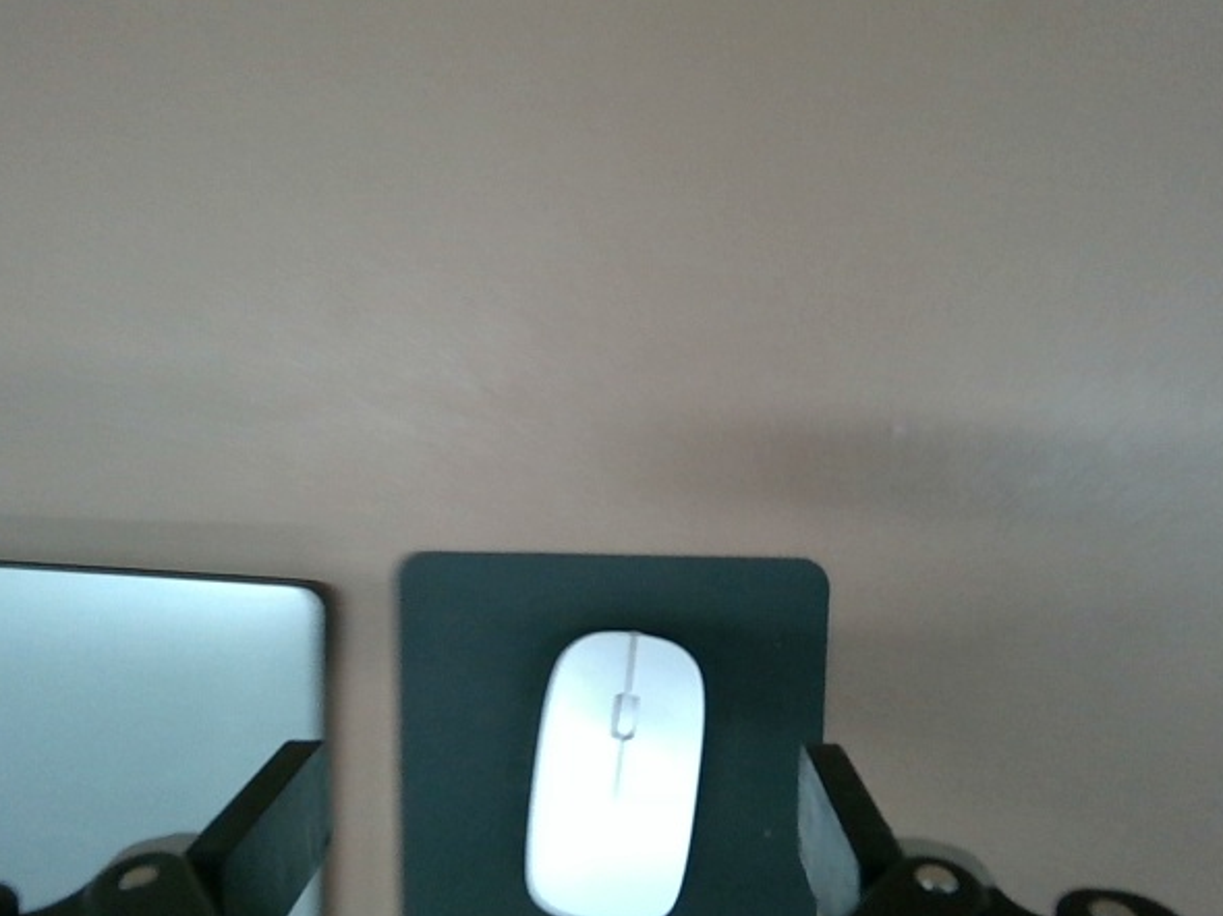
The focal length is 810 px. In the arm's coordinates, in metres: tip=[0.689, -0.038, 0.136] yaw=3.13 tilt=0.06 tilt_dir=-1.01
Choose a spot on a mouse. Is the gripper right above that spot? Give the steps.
Mouse: pixel (618, 774)
Where the gripper would land: (596, 647)
Gap right in the image ~ 0.008 m
Gap up in the image ~ -0.044 m
Image right, in the arm's axes = (cos(yaw), sin(yaw)) = (cos(3.13), sin(3.13)) = (-1.000, 0.012)
Image up, in the arm's axes = (-sin(yaw), cos(yaw)) = (-0.012, -1.000)
Move = gap right * image right + gap up * image up = 0.008 * (-1.000, 0.012) + (-0.044) * (-0.012, -1.000) = (-0.007, 0.044) m
Goal = tip + move = (0.689, -0.038) + (-0.007, 0.044) = (0.682, 0.006) m
Length of the move = sqrt((-0.007)**2 + 0.044**2) = 0.045 m
Lined up (within 0.02 m)? 0.045 >= 0.02, so no
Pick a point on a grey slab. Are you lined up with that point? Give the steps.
Grey slab: pixel (133, 703)
Where the gripper would land: (596, 647)
Gap right in the image ~ -0.177 m
Gap up in the image ~ -0.023 m
Image right, in the arm's axes = (cos(yaw), sin(yaw)) = (cos(3.13), sin(3.13)) = (-1.000, 0.012)
Image up, in the arm's axes = (-sin(yaw), cos(yaw)) = (-0.012, -1.000)
Move = gap right * image right + gap up * image up = -0.177 * (-1.000, 0.012) + (-0.023) * (-0.012, -1.000) = (0.177, 0.021) m
Goal = tip + move = (0.689, -0.038) + (0.177, 0.021) = (0.866, -0.017) m
Length of the move = sqrt(0.177**2 + 0.021**2) = 0.178 m
Lined up (within 0.02 m)? 0.178 >= 0.02, so no
